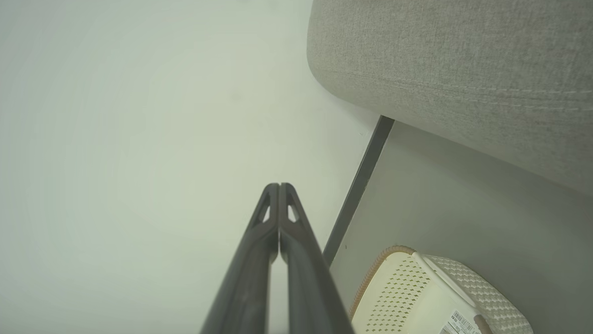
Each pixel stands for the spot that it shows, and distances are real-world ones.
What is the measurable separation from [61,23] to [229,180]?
1.404 feet

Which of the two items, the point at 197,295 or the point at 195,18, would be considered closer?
the point at 195,18

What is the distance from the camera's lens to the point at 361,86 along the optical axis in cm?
30.0

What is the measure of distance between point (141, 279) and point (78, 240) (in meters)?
0.20

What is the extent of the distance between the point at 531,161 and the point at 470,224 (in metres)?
0.36

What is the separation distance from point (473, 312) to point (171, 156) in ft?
2.01

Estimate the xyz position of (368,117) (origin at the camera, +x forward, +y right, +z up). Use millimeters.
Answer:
(659, 188, 128)

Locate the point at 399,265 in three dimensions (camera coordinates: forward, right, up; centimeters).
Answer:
(46.5, 19.9, -18.9)

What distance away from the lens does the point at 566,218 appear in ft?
1.10

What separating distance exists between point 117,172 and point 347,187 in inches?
23.47

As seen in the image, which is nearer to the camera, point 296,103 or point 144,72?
point 144,72

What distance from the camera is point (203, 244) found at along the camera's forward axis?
69.0cm

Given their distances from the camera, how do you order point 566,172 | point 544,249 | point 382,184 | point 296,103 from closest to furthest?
point 566,172, point 544,249, point 296,103, point 382,184

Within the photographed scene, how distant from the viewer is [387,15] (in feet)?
0.73

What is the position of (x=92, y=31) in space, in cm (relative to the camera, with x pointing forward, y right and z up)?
(42.6, -36.0, 24.0)

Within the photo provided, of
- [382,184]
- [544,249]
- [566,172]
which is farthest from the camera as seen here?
[382,184]

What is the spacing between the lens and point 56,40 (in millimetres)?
414

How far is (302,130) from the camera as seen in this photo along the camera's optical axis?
0.62 metres

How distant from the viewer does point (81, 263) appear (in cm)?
60.0

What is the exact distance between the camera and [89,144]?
1.636 ft

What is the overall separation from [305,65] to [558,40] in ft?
1.57

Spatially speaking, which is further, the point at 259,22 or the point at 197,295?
the point at 197,295

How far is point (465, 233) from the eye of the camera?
0.47 metres
